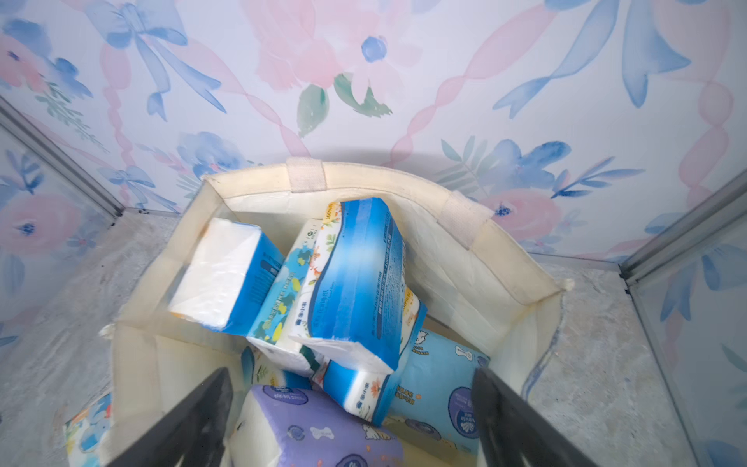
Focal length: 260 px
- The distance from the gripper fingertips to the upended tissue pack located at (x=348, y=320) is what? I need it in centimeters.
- about 9.9 cm
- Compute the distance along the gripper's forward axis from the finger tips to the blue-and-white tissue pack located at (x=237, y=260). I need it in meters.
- about 0.147 m
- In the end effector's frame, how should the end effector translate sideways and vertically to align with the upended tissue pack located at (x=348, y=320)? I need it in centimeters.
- left: 0.7 cm / down: 5.2 cm
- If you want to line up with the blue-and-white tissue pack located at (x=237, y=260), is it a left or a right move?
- left
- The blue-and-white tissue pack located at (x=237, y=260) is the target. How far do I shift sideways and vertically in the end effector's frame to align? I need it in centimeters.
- left: 11.4 cm / down: 4.3 cm
